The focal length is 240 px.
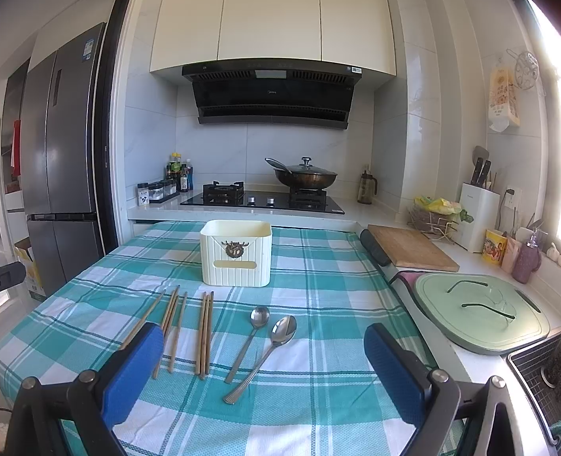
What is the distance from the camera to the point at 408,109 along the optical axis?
890 mm

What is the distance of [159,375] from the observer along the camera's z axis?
278mm

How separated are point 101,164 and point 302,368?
1.103 metres

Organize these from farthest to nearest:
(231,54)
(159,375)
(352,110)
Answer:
1. (352,110)
2. (231,54)
3. (159,375)

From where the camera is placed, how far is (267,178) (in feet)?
4.929

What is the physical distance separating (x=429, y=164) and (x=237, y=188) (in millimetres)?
955

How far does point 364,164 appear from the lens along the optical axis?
144.7 cm

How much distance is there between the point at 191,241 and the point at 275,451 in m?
0.713

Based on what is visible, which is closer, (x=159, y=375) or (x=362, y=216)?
(x=159, y=375)

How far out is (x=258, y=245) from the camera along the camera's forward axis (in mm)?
521

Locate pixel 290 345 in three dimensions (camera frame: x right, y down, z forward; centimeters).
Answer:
(2.0, 19.8, 37.8)

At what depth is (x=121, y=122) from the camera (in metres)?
0.839

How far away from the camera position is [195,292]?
50.8 cm

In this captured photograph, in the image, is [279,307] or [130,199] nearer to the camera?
[279,307]

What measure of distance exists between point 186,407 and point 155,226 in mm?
844

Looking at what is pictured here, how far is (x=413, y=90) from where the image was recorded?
860 mm

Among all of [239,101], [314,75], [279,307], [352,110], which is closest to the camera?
[279,307]

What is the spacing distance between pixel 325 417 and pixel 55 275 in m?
1.748

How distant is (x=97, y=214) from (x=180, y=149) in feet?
2.380

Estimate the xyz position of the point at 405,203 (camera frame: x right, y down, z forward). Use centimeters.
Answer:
(57.8, -12.5, 101.4)

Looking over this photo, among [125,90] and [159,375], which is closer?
[159,375]

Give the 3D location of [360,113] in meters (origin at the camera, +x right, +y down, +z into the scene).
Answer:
(0.509, -0.729, 1.357)

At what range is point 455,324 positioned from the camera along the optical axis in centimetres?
31.3
